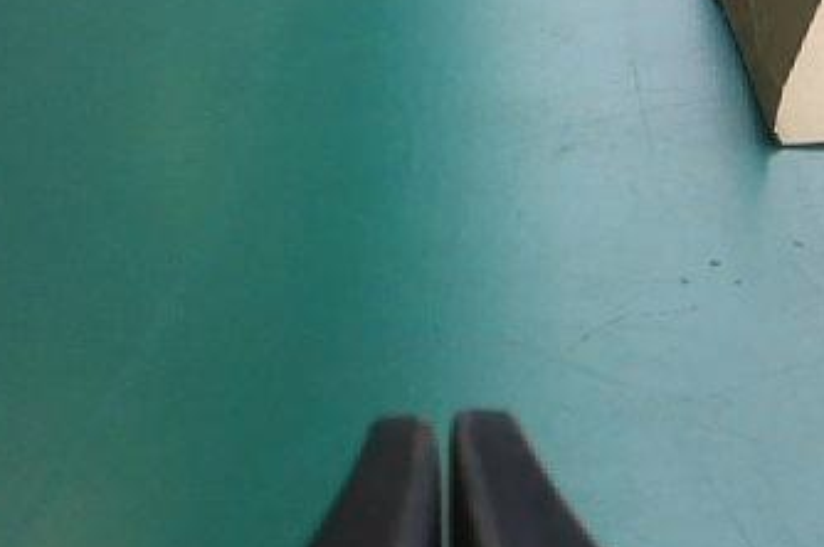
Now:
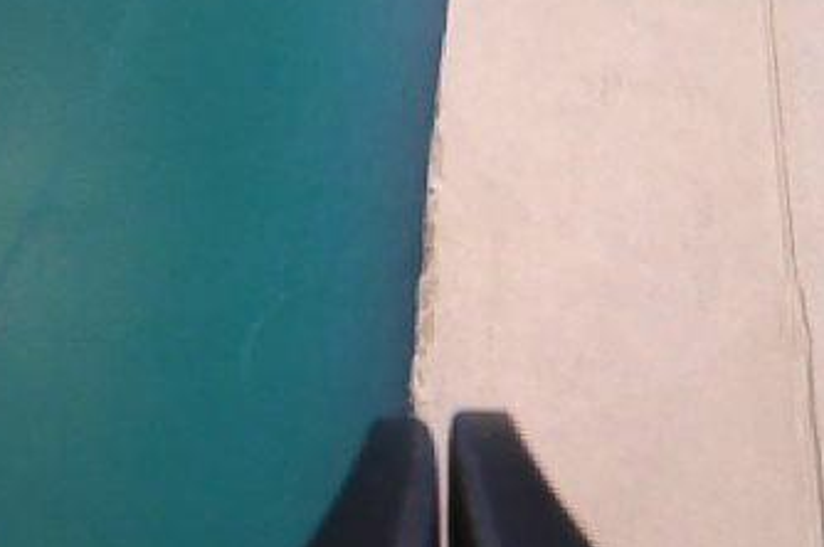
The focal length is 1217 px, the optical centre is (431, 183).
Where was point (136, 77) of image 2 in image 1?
[191, 322]
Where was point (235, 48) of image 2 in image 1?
[282, 298]
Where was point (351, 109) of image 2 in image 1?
[387, 347]
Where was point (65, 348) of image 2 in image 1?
out of view
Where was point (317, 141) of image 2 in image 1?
[354, 374]
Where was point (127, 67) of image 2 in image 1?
[182, 314]
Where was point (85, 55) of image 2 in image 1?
[145, 305]
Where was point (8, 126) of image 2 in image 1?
[70, 364]
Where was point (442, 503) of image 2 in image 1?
on the gripper
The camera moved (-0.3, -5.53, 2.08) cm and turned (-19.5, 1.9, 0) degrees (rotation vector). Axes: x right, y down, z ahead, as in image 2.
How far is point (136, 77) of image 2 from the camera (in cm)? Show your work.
Same point in image 1: (191, 322)
Lens distortion: small
With the camera's turn undone = (191, 322) rotated by (19.5, -1.9, 0) degrees = (143, -98)
Shift in y = -98 - 77 = -175 px
Pixels from centre = -98 - 183 = -281 px
Depth = (focal length * move down - pixels from centre * move ahead) / shift = (1217 * (-5.53) - (-281) * 2.08) / (-175) = (-6730.01 - (-584.48)) / (-175) = -6145.53 / (-175) = 35.1 cm
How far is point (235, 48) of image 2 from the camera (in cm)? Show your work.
Same point in image 1: (282, 298)
Lens distortion: small
With the camera's turn undone = (282, 298) rotated by (19.5, -1.9, 0) degrees = (236, -123)
Shift in y = -123 - 48 = -171 px
Pixels from centre = -123 - 183 = -306 px
Depth = (focal length * move down - pixels from centre * move ahead) / shift = (1217 * (-5.53) - (-306) * 2.08) / (-171) = (-6730.01 - (-636.48)) / (-171) = -6093.53 / (-171) = 35.6 cm
